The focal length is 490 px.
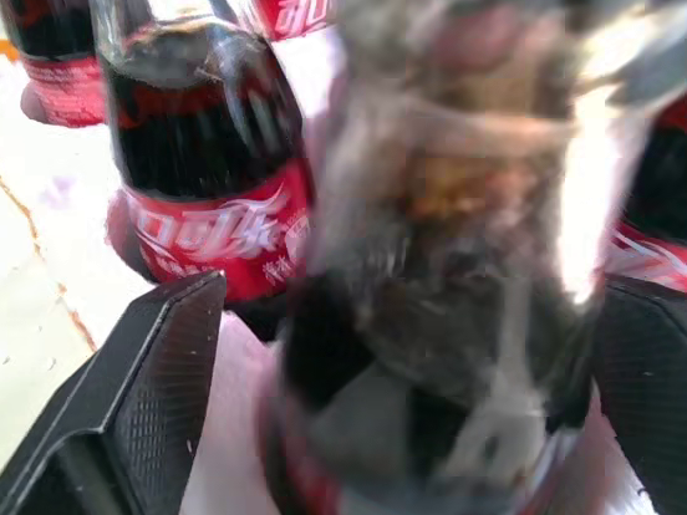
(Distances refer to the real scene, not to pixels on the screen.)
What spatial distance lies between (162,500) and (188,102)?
7.5 cm

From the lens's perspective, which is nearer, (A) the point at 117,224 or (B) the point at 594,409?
(B) the point at 594,409

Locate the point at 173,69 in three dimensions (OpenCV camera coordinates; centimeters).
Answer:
(-3.5, -3.9, 10.0)

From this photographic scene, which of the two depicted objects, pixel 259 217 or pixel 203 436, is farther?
pixel 259 217

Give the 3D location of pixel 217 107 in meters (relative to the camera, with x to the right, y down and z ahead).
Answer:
(-0.027, -0.032, 0.103)

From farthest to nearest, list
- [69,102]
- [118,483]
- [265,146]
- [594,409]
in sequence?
[69,102] → [265,146] → [594,409] → [118,483]

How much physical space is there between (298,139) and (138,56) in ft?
0.13

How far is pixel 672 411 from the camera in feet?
0.23

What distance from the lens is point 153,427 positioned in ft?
0.20

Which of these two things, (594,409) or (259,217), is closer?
(594,409)

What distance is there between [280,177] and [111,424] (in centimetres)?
7.2

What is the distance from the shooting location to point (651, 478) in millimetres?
72

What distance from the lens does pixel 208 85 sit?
0.10 metres

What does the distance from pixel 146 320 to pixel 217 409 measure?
0.098 ft

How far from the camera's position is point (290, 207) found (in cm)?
12.0

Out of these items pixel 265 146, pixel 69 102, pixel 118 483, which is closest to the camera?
pixel 118 483

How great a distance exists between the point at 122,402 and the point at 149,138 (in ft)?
0.22

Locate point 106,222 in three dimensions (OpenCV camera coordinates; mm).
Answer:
(-62, -9, 125)

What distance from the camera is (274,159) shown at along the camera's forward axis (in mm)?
112

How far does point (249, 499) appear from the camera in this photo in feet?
0.27

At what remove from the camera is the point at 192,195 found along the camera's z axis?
10.8 cm

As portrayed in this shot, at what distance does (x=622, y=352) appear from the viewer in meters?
0.08
